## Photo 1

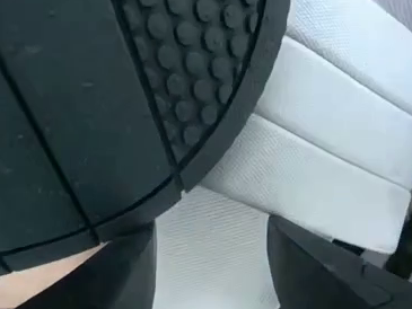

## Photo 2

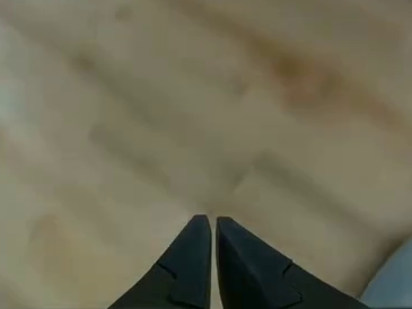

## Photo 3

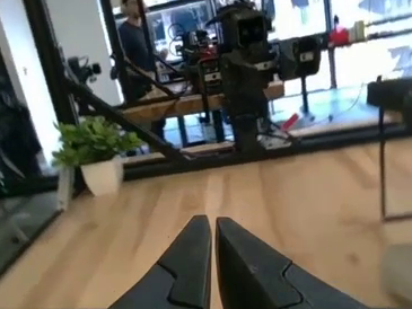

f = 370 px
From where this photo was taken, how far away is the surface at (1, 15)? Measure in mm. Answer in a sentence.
I'd say 3366 millimeters.
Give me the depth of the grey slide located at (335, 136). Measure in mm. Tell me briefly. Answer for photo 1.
About 121 millimeters.
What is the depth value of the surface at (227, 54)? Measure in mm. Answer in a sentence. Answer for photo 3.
It's 559 millimeters away.
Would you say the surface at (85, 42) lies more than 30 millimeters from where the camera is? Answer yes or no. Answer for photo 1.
yes
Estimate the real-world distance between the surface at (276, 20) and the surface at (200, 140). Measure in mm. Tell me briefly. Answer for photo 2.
About 138 millimeters, straight-line.
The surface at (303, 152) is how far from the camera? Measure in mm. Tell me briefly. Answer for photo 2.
Somewhere near 351 millimeters.
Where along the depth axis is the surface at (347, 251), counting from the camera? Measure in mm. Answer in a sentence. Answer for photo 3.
It's 412 millimeters away.
